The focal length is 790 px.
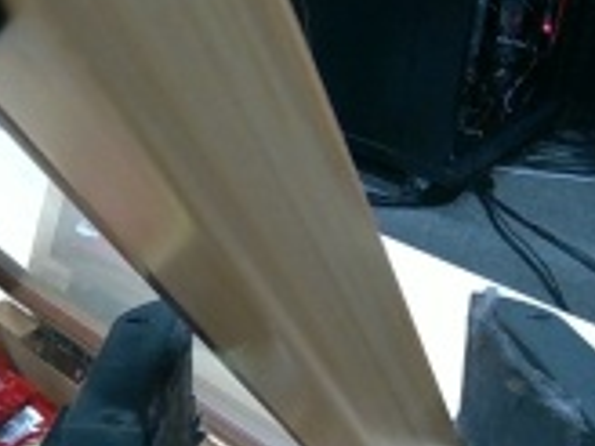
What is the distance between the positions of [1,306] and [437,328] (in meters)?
0.241

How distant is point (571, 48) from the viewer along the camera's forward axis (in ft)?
7.271

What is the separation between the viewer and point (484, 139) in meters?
2.023

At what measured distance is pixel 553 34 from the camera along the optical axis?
2.154 metres

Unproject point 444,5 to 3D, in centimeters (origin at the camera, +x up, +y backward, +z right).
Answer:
(45.0, -171.6, 30.4)

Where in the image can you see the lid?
(219, 175)

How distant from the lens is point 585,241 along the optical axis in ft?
5.996

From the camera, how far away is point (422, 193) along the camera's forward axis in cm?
191.2

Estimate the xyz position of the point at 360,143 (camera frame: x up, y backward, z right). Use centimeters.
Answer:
(18.8, -194.3, 15.0)

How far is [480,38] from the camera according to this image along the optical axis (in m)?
1.885

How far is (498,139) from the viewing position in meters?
2.043

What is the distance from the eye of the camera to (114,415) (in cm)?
7.2
